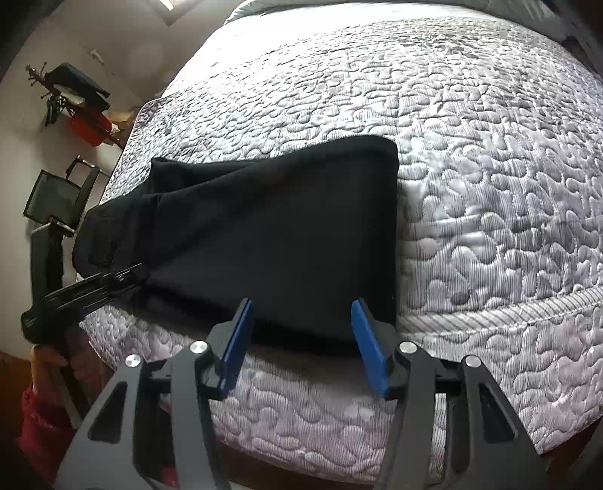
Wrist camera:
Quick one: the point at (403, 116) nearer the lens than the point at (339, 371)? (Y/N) N
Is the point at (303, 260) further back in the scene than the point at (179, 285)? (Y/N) N
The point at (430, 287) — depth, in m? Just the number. 0.134
